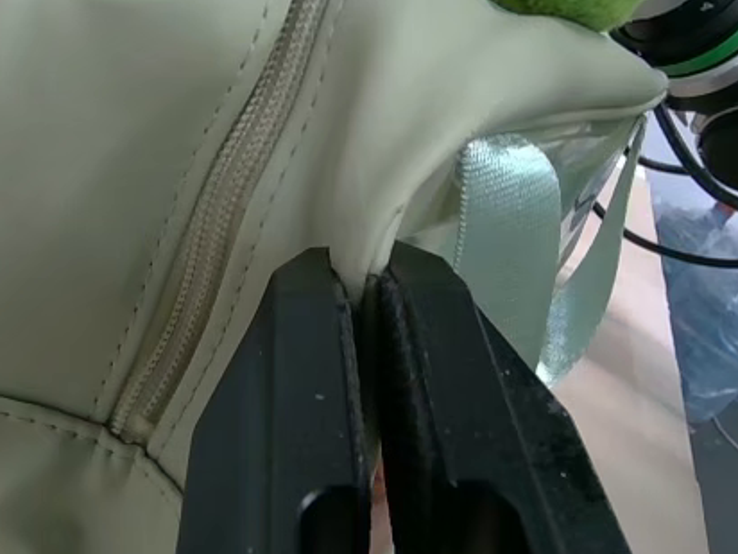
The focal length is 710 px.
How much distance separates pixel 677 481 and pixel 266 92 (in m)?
0.304

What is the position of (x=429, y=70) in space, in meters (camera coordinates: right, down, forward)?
(0.009, -0.030, 0.103)

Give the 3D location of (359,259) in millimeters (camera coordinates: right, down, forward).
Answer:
(-1, -2, 90)

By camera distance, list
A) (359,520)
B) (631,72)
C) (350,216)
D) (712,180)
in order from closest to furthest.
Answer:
(359,520) → (350,216) → (631,72) → (712,180)

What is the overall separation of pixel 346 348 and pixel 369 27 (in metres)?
0.056

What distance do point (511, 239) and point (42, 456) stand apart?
8.7 cm

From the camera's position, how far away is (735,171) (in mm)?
374

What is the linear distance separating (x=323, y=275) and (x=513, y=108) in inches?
1.84

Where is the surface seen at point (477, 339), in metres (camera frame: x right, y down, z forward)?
(0.011, 0.006, 0.072)

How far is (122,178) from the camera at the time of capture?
10.8cm

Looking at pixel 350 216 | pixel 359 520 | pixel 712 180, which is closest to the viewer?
pixel 359 520

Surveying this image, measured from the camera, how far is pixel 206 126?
0.349 feet

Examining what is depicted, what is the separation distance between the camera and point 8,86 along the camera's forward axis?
10.5 centimetres

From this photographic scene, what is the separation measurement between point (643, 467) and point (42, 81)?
31.3cm

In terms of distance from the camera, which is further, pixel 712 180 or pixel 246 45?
pixel 712 180

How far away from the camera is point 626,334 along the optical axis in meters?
0.436

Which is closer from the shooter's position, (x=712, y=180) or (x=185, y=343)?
(x=185, y=343)

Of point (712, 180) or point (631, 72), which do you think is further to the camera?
point (712, 180)

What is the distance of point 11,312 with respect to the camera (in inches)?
4.30

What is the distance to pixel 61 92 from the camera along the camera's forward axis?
0.105 meters

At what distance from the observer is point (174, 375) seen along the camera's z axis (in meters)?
0.109

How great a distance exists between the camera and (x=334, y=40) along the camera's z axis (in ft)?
0.342
